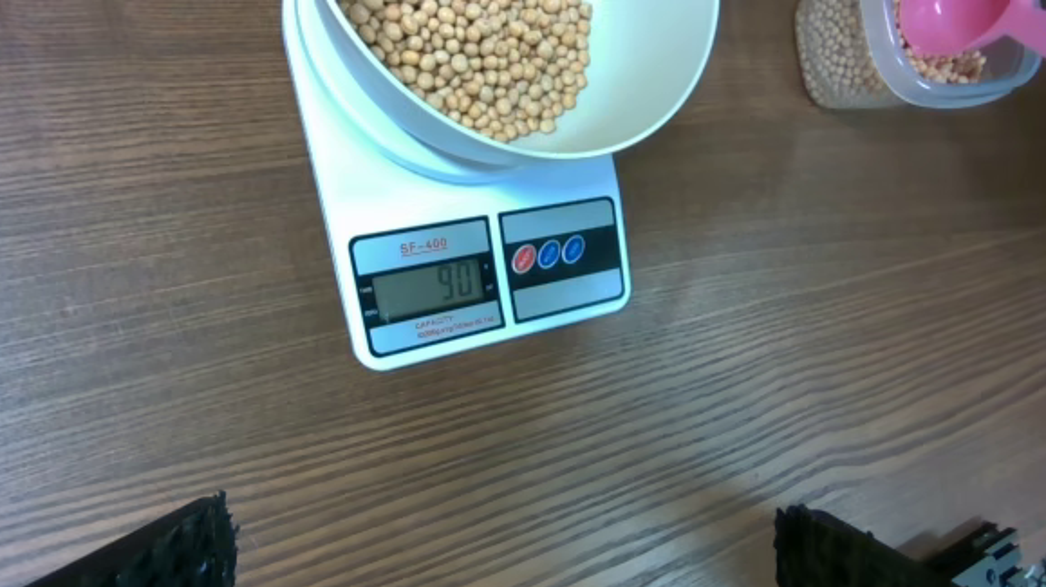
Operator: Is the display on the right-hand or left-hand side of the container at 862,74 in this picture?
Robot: Left.
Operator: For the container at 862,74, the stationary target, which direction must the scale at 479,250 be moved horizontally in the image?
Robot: Right.
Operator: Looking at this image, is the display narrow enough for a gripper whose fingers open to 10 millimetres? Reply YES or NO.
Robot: NO.
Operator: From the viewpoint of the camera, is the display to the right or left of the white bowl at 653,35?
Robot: Left.
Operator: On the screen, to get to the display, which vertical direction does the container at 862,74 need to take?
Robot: Down.
